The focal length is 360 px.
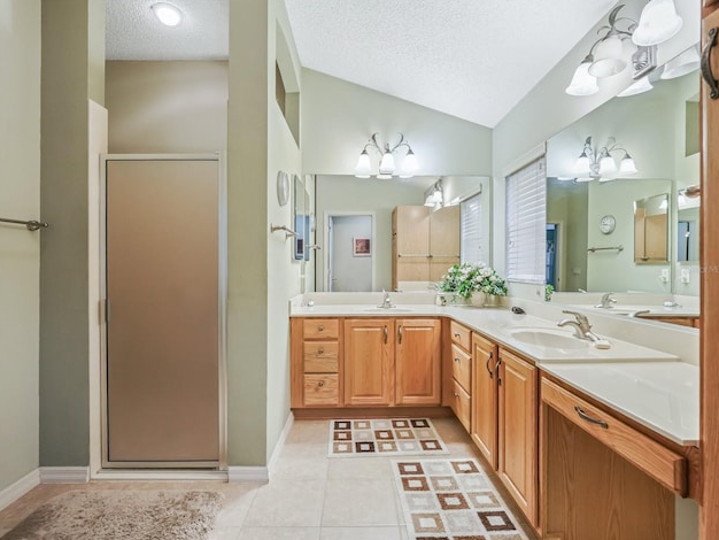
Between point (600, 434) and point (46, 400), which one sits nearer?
point (600, 434)

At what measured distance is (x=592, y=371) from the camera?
1331 millimetres

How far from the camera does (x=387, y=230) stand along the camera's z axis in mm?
3389

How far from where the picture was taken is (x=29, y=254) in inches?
76.5

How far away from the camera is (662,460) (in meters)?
0.89

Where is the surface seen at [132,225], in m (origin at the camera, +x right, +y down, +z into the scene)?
(-1.30, -0.25, 2.09)

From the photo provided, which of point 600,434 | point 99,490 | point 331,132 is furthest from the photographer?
point 331,132

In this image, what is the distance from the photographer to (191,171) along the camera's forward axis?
6.84 feet

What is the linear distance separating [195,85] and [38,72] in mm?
1147

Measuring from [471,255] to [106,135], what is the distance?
2.89 m

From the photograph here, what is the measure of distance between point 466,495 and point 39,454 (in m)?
2.31

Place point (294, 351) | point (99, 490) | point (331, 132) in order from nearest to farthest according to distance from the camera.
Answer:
point (99, 490) < point (294, 351) < point (331, 132)

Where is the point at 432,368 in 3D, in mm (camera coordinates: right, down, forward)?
(562, 757, 2813)

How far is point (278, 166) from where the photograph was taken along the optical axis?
2.34 m

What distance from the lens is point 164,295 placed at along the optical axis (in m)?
2.10

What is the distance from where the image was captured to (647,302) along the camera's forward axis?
5.42 feet

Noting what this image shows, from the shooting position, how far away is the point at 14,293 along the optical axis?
1.86 metres

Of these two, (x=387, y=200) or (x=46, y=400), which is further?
(x=387, y=200)

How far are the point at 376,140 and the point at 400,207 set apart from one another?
652mm

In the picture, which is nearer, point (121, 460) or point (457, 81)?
point (121, 460)

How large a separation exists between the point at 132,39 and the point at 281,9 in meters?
1.19

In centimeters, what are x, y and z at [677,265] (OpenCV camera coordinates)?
(129, -2, 148)

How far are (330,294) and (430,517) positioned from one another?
1967mm
